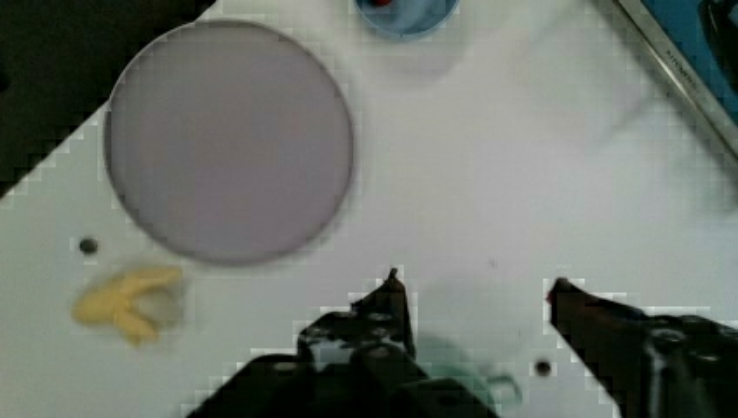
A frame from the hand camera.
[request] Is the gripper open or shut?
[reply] The gripper is open, with its two fingers apart.
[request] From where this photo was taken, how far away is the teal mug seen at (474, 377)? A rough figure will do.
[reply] 0.54 m
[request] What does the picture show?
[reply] A view from above of a white surface with a round greyish disc, a small yellow object, part of a blue container and a greenish cup-like item near black gripper fingers.
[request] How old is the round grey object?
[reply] The photo can't show how old it is.
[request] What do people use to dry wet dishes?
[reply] A dish towel
